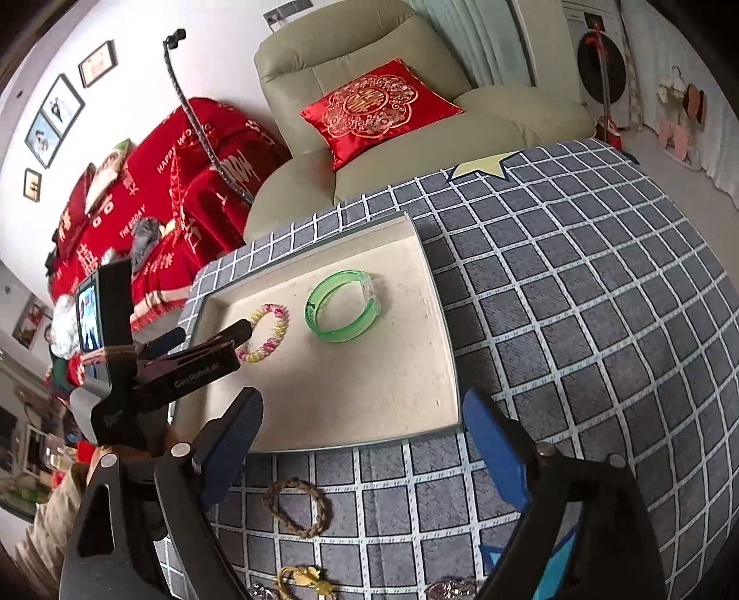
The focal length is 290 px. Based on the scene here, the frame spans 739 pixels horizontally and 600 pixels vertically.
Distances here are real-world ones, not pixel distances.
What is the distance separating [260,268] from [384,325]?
17.4cm

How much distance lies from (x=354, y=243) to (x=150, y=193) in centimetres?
156.6

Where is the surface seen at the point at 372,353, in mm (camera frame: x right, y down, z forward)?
(9, 32, 236)

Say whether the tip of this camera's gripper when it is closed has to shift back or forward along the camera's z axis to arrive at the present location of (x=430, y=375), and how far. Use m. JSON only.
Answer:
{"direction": "forward", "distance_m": 0.077}

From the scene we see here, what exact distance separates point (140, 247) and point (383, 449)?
157.0 cm

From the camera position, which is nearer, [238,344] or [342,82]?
[238,344]

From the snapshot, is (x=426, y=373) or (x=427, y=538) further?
(x=426, y=373)

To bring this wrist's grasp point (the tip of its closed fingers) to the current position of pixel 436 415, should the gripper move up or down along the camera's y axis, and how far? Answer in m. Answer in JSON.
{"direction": "down", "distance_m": 0.035}

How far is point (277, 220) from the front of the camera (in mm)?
600

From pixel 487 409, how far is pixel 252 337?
0.903ft

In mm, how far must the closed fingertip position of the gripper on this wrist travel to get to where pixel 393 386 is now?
89

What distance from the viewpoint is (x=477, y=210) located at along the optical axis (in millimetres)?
281

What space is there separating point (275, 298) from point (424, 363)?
19.9cm

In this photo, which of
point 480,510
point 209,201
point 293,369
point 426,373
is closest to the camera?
point 480,510

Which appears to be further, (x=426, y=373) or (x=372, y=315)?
(x=372, y=315)

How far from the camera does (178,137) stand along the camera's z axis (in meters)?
1.01

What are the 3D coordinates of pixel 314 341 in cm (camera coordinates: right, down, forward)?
(-4.5, 2.5, 26.7)

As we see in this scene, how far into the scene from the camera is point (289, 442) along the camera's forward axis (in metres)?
0.22

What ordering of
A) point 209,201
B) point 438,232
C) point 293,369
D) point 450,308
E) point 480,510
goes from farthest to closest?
point 209,201
point 438,232
point 293,369
point 450,308
point 480,510

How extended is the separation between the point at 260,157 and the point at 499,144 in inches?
40.93

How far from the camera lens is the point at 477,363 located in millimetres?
197

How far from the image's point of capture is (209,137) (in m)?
0.92

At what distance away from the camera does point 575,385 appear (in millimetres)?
154

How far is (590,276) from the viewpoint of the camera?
18.6 centimetres

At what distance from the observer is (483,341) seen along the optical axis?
20.4 cm

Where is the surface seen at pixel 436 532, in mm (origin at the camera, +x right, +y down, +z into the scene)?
(49, 143, 142)

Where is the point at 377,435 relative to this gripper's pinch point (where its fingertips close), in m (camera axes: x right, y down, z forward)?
(0.011, 0.052, 0.068)
